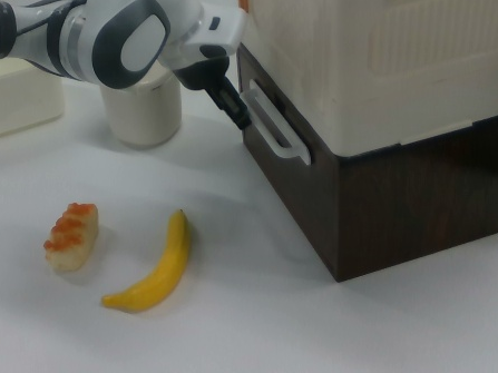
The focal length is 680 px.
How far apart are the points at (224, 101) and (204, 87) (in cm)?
3.9
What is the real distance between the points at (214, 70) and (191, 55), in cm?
5.6
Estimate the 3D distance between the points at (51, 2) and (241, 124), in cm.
32.9
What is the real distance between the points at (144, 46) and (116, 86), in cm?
5.6
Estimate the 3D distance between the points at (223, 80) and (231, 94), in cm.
2.3
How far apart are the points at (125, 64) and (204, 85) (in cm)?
16.9
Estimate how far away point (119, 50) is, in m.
0.74
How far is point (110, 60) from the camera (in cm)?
74.3
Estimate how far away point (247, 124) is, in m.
0.98
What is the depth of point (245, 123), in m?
0.98
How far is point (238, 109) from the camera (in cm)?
89.6
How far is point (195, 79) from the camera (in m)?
0.88
